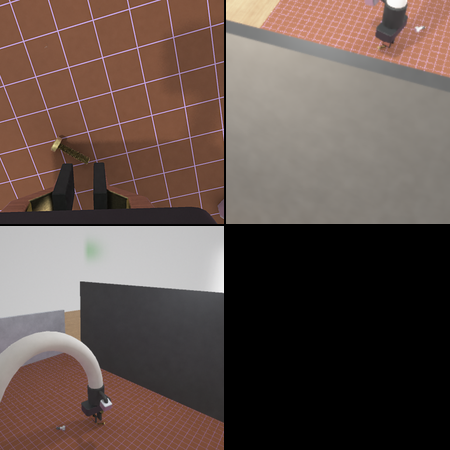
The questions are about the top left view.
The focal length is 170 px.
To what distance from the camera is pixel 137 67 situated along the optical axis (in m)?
0.122

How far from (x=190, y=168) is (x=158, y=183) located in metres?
0.029

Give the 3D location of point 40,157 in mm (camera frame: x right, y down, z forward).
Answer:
(-58, 37, 132)

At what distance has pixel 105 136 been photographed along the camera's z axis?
132 mm

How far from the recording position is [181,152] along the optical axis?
140 millimetres

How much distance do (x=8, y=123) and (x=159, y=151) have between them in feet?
0.396

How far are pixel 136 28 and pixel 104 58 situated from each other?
2.9 centimetres

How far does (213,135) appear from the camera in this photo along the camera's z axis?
138 millimetres

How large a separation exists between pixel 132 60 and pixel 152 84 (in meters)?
0.023

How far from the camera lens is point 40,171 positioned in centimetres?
13.5

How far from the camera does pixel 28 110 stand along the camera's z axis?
123mm

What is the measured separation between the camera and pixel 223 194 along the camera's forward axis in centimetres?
15.1

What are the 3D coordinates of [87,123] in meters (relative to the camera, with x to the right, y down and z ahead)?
(-0.019, 0.009, 0.129)

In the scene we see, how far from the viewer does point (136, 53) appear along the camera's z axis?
0.395ft

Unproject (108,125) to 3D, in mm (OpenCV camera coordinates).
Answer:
(-3, 10, 130)

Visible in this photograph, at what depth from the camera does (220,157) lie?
0.143m
